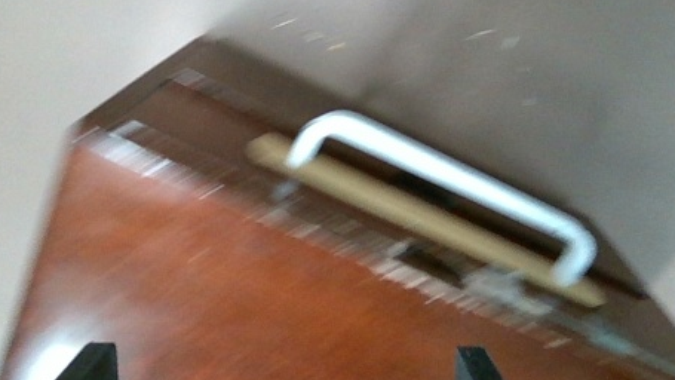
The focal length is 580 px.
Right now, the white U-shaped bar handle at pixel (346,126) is 0.14 m from the gripper tips.
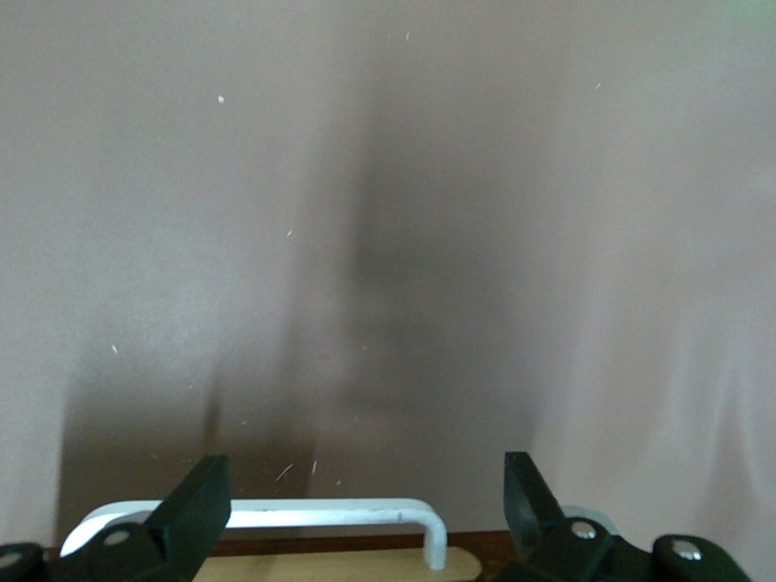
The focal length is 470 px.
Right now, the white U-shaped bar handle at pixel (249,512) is 0.13 m from the gripper tips.
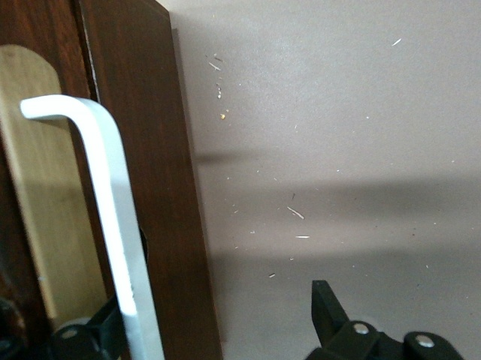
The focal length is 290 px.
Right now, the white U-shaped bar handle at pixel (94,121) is 0.11 m from the gripper tips.
